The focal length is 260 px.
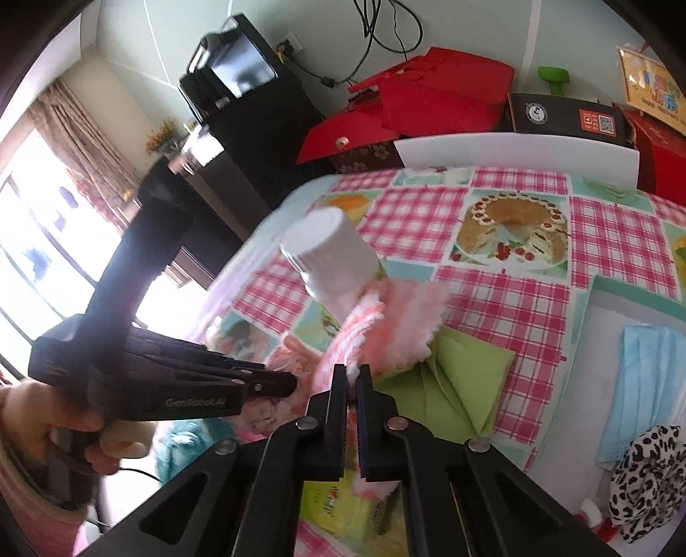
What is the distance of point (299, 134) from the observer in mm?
611

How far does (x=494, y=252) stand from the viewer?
0.205 meters

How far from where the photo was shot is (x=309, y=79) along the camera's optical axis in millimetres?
601

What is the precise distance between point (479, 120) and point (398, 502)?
0.433 metres

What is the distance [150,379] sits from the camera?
81 mm

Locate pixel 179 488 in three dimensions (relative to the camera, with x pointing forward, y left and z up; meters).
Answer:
(0.043, 0.042, -0.047)

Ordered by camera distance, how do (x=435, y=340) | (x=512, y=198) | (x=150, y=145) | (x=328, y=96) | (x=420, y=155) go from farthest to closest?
(x=150, y=145) → (x=328, y=96) → (x=420, y=155) → (x=512, y=198) → (x=435, y=340)

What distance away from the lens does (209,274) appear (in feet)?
2.236

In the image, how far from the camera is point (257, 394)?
0.157 meters

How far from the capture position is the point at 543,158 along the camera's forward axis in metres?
0.240

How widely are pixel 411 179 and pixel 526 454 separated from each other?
342 mm

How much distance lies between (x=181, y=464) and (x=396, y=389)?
14.4cm

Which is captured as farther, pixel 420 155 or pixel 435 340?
pixel 420 155

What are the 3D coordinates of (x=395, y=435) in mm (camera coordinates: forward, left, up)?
(74, -15, -41)

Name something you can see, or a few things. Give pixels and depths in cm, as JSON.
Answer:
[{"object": "green napkin", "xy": [463, 377], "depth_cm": 13.6}]

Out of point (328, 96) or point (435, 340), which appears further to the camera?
point (328, 96)

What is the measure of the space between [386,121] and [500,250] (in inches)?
12.60

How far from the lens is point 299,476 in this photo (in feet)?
0.204
